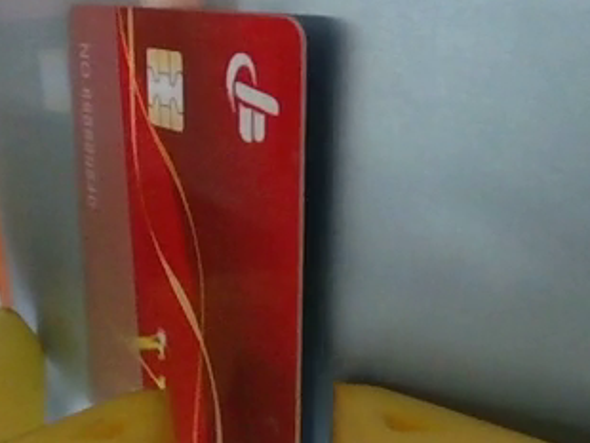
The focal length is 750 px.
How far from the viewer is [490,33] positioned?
77mm

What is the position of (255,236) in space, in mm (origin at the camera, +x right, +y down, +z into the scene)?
(-5, 2, 97)

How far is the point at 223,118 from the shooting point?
0.096 m

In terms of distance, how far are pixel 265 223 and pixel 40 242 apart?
0.218 ft

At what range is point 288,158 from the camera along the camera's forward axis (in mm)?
90

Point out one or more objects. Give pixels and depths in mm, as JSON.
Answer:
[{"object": "red credit card", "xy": [206, 202], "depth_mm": 103}]

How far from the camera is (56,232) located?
138 mm

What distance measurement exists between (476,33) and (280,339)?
46mm

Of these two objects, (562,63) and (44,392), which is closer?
(562,63)

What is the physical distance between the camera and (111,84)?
114mm

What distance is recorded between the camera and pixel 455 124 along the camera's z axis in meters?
0.082

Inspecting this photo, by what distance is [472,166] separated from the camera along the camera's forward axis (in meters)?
0.081

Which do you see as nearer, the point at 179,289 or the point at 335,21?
the point at 335,21

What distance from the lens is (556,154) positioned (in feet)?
0.248

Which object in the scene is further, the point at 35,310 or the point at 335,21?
the point at 35,310

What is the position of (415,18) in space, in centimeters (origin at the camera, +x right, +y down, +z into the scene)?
(1.3, -2.3, 8.2)

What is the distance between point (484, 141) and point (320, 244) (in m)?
0.026
